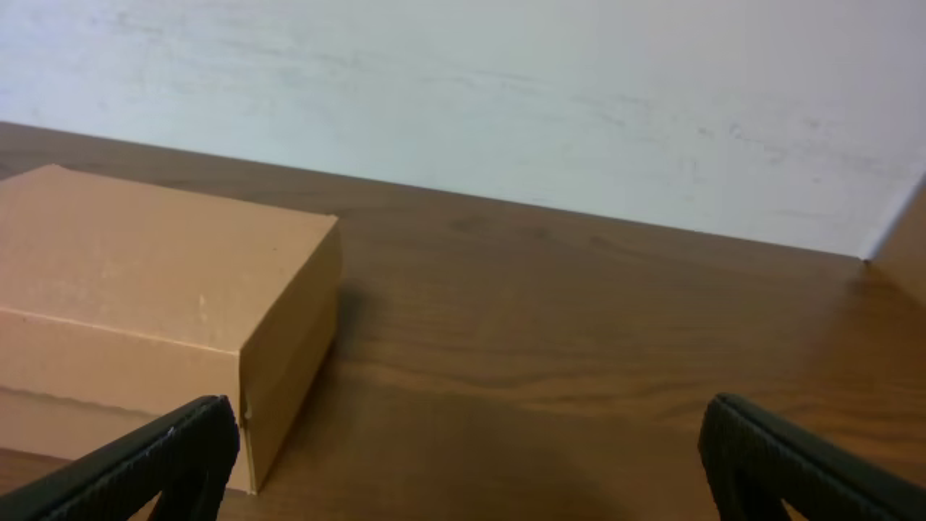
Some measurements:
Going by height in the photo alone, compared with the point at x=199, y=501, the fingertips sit higher.
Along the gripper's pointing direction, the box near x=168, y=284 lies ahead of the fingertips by 4.7 in.
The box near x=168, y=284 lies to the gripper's left.
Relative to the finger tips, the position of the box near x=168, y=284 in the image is higher.
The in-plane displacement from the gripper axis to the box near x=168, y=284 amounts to 5.3 in to the left and 1.2 in down.
